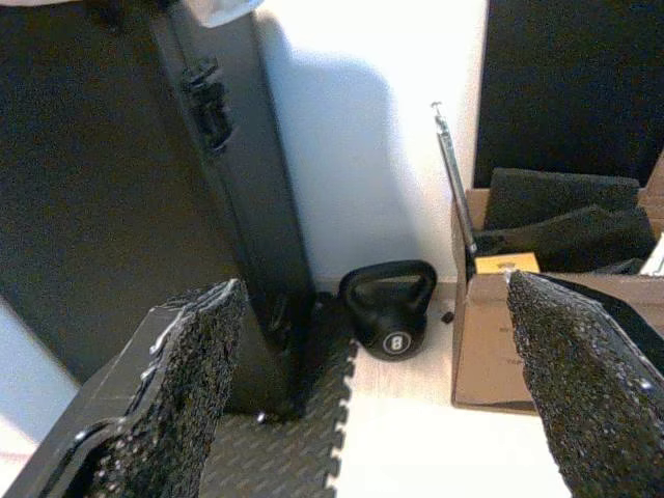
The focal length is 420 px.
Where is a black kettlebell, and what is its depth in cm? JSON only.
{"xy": [389, 310], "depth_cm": 89.6}
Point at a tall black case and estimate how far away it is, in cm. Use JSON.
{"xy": [223, 175], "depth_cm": 53.5}
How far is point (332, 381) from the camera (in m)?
0.919
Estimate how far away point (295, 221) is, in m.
0.907
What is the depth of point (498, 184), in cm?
71.5
